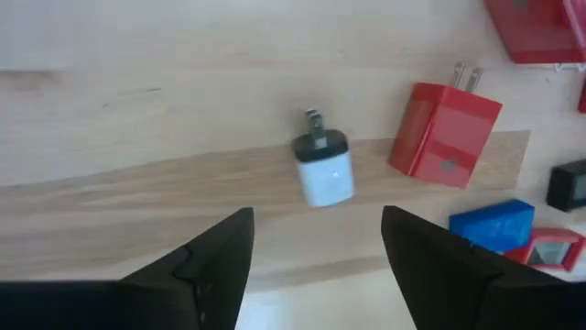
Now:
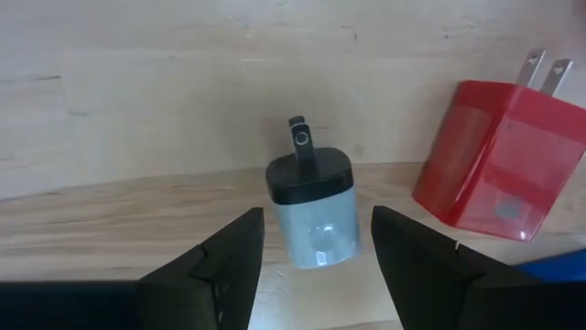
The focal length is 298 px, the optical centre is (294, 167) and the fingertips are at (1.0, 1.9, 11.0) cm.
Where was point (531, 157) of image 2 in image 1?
[459, 132]
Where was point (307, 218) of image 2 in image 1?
[319, 172]
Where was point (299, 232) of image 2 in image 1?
[313, 181]
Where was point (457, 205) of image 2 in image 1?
[415, 165]
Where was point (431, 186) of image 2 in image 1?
[399, 154]
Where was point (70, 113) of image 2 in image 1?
[168, 111]
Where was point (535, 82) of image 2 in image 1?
[460, 83]
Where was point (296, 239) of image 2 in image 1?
[310, 187]
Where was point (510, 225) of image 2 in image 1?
[450, 178]
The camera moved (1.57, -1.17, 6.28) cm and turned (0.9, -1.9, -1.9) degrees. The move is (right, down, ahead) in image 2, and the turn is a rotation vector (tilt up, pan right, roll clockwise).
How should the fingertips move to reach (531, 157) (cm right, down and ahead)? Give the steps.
Same point in image 1: (459, 132)
Lens distortion: small
With the camera's turn undone = (459, 132) rotated by (-0.9, 1.9, 1.9) degrees = (473, 142)
Shift in x = 473 - 531 = -58 px
Pixels from centre = 473 - 294 = 179 px
Depth = (focal length * move right - pixels from centre * move ahead) / shift = (298 * 1.57 - 179 * 6.28) / (-58) = (467.86 - 1124.12) / (-58) = -656.26 / (-58) = 11.3 cm
Right of the camera = (x - centre x) * depth / focal length = (531 - 294) * 11.3 / 298 = 9.0 cm
Down from the camera = (y - centre y) * depth / focal length = (157 - 167) * 11.3 / 298 = -0.4 cm
From the fingertips = (right, down, depth) - fingertips = (9.0, -0.4, 11.3) - (1.0, 1.9, 11.0) = (8.0, -2.3, 0.3) cm
Between the fingers? no
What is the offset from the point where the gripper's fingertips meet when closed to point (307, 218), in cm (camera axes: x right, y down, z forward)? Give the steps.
Same point in image 1: (319, 172)
Lens distortion: small
With the camera's turn undone = (319, 172) rotated by (-0.9, 1.9, 1.9) degrees = (329, 178)
Shift in y = 178 - 218 = -40 px
Pixels from centre = 178 - 167 = 11 px
Depth = (focal length * move down - pixels from centre * move ahead) / shift = (298 * (-1.17) - 11 * 6.28) / (-40) = (-348.66 - 69.08) / (-40) = -417.74 / (-40) = 10.4 cm
Right of the camera = (x - centre x) * depth / focal length = (307 - 294) * 10.4 / 298 = 0.5 cm
Down from the camera = (y - centre y) * depth / focal length = (218 - 167) * 10.4 / 298 = 1.8 cm
From the fingertips = (right, down, depth) - fingertips = (0.5, 1.8, 10.4) - (1.0, 1.9, 11.0) = (-0.5, -0.1, -0.6) cm
Between the fingers? yes
